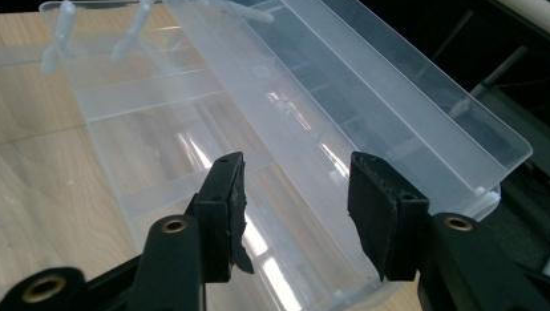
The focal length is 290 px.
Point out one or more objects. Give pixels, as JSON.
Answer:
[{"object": "lid", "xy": [392, 81]}]

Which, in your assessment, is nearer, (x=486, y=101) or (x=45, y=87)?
(x=45, y=87)

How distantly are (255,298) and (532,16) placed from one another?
0.988 m

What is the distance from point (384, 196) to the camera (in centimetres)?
7.8

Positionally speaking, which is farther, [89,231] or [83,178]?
[83,178]

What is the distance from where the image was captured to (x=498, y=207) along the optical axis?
1383mm

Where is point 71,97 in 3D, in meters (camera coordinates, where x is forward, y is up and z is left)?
(0.347, 0.071, 0.249)

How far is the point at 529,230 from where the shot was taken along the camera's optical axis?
1.345 metres

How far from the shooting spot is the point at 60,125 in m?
0.321

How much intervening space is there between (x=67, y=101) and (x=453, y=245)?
1.349ft

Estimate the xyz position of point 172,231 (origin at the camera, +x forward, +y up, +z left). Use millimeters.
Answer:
(66, -18, 24)

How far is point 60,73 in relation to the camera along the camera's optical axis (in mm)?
364

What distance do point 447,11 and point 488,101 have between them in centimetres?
65.9

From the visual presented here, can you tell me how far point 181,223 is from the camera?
69mm

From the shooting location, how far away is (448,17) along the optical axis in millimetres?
1625

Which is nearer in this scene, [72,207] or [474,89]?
[72,207]

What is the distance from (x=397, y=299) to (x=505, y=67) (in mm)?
1289

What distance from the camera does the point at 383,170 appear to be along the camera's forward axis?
8.8 cm
